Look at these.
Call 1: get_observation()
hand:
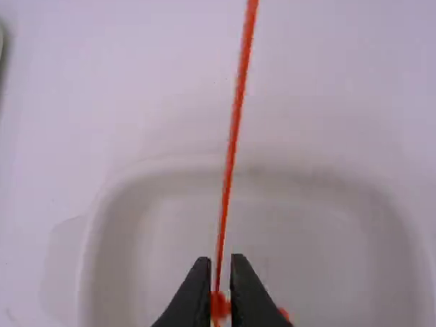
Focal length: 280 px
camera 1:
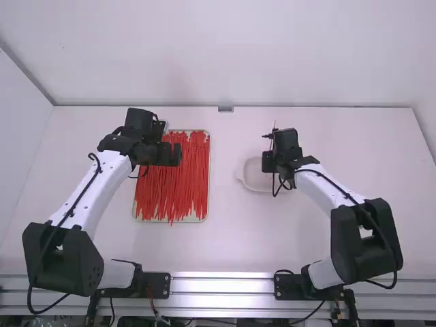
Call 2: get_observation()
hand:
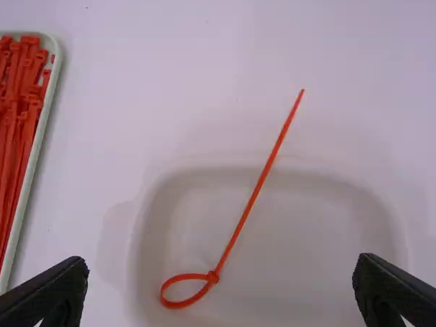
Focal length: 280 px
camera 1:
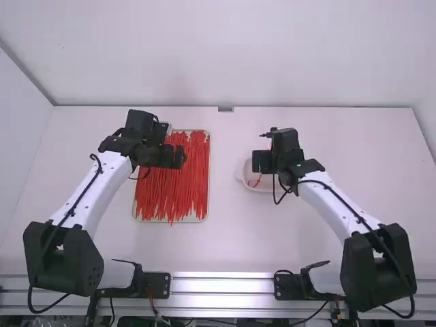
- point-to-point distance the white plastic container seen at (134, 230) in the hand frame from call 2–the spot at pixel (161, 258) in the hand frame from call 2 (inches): 1.5
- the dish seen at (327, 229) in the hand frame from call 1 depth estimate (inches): 7.3
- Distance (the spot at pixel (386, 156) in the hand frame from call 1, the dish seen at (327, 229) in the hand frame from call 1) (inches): 2.6
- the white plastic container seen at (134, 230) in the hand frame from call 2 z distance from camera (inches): 8.1
